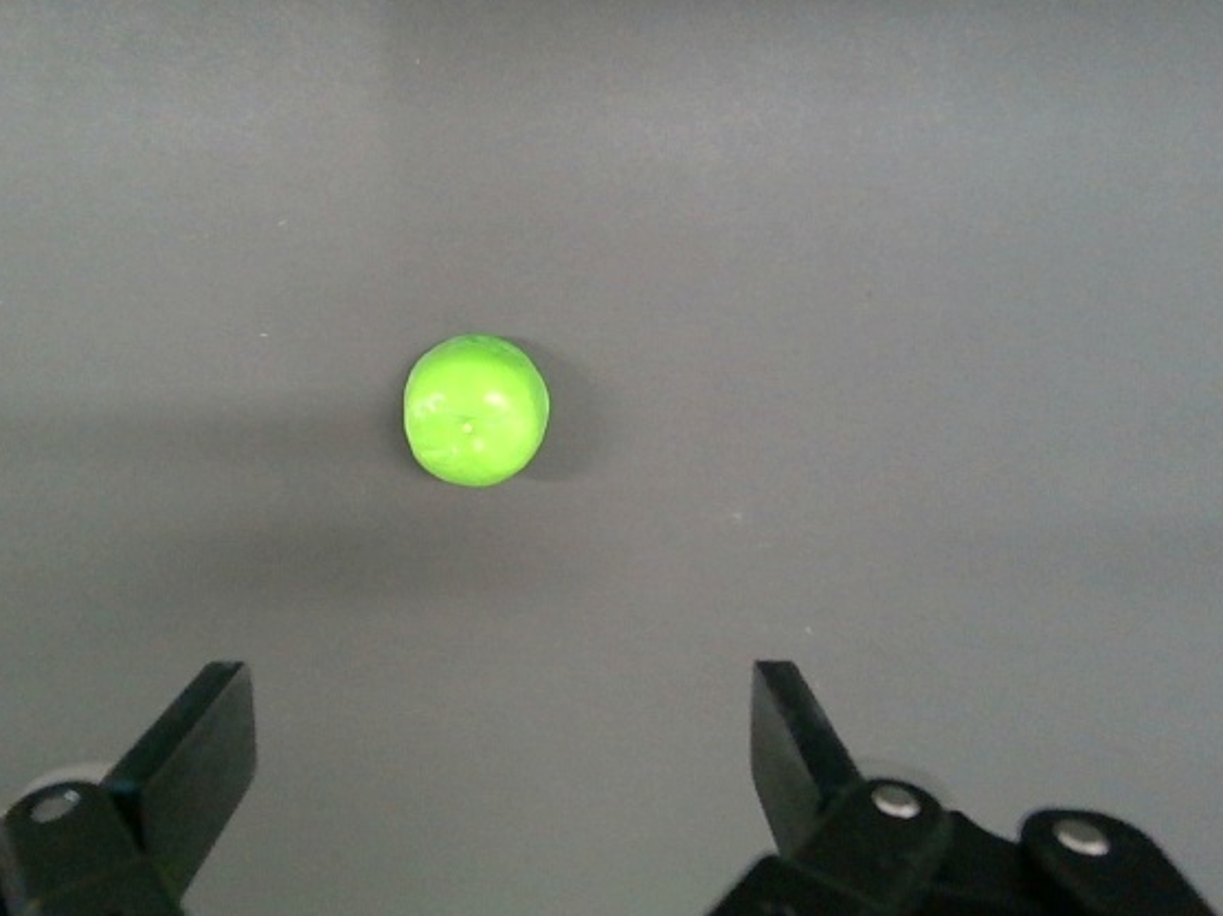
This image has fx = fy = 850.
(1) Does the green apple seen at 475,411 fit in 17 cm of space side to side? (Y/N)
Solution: Y.
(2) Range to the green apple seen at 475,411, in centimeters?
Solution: 41.4
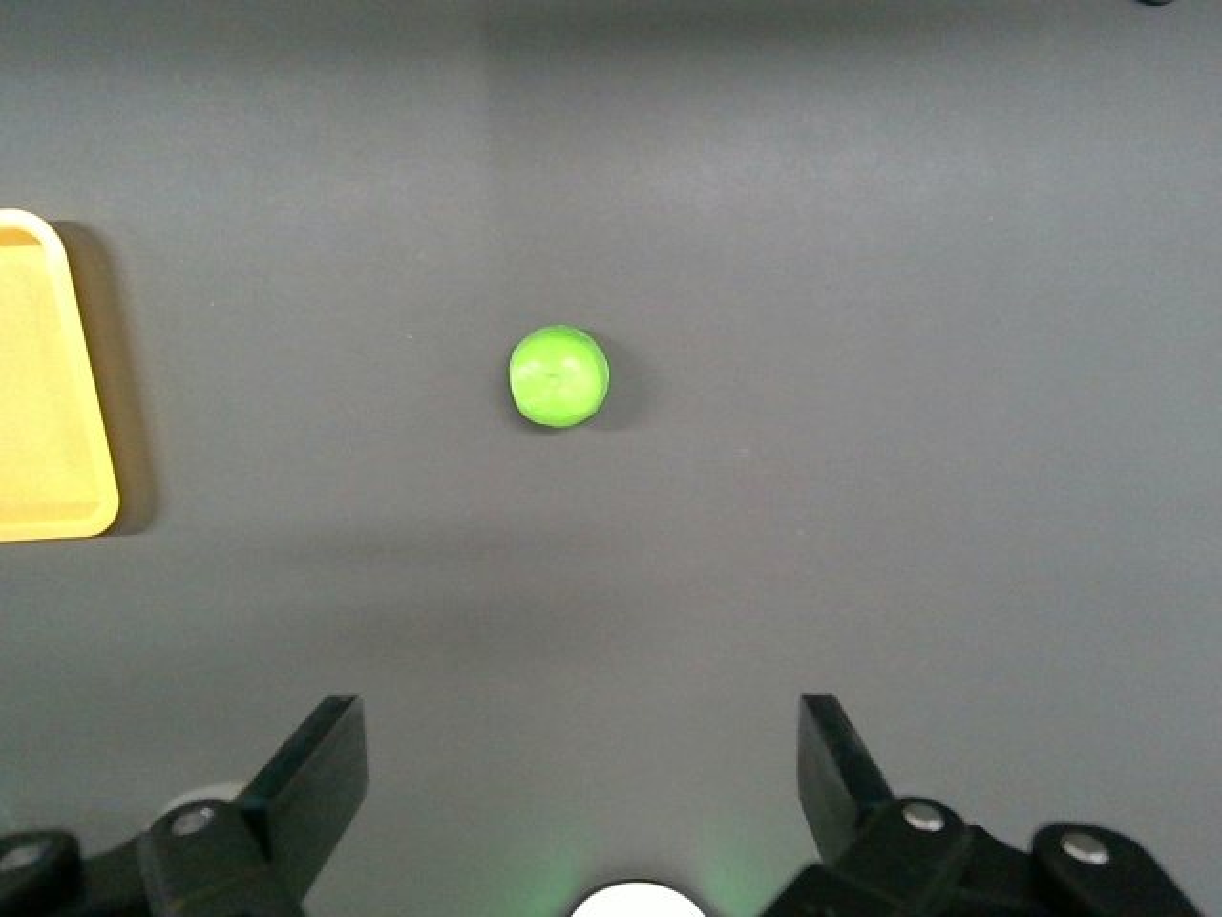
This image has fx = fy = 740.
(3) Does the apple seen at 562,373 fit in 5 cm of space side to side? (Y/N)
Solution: N.
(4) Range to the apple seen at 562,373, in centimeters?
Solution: 53.8
